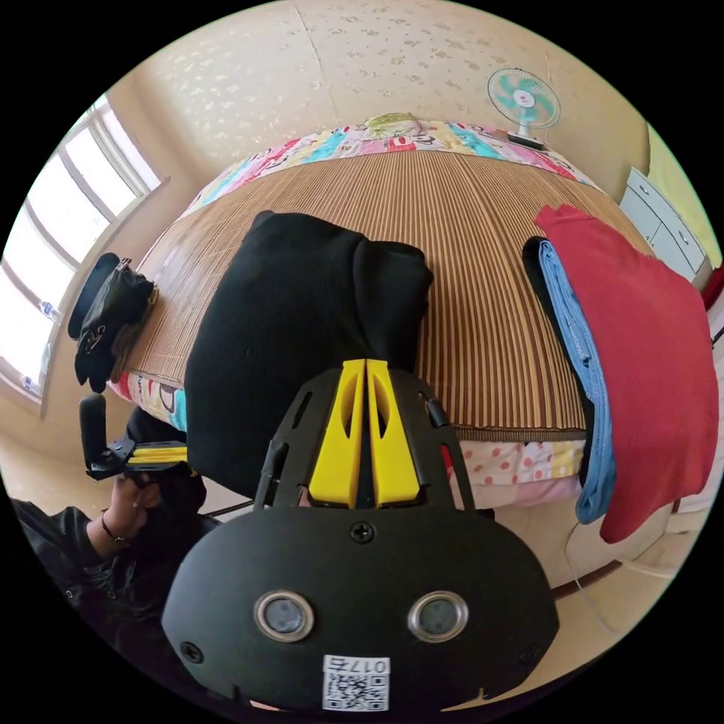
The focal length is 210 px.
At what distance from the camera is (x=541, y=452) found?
0.586 ft

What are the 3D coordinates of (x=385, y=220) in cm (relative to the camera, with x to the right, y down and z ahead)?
(4.4, -29.4, 35.5)

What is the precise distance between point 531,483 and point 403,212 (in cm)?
50.1

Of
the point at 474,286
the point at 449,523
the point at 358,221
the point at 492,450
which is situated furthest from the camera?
the point at 358,221

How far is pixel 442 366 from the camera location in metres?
0.234

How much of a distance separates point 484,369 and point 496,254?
0.219 metres

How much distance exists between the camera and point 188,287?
0.416 meters

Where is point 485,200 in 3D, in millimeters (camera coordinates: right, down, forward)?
(282, -387, 342)

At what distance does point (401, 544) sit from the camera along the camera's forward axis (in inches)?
1.64

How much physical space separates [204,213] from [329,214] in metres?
0.821

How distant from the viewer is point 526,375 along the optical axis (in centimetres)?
21.2

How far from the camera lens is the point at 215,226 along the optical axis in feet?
1.779

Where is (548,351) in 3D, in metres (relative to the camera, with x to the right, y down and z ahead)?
(0.251, -0.026, 0.218)

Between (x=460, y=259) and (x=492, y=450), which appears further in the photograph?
(x=460, y=259)

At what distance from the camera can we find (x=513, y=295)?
0.253 m

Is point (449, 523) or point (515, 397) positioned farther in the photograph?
point (515, 397)

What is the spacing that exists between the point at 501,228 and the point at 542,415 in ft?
1.155

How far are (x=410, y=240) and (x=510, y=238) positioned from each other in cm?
19.7

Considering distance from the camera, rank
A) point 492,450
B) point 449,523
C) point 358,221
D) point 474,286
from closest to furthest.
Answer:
point 449,523 < point 492,450 < point 474,286 < point 358,221

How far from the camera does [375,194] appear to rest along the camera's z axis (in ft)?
1.332

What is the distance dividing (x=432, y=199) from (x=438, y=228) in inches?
4.96

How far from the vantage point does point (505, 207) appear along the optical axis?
0.329 m

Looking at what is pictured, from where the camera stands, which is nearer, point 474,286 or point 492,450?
point 492,450
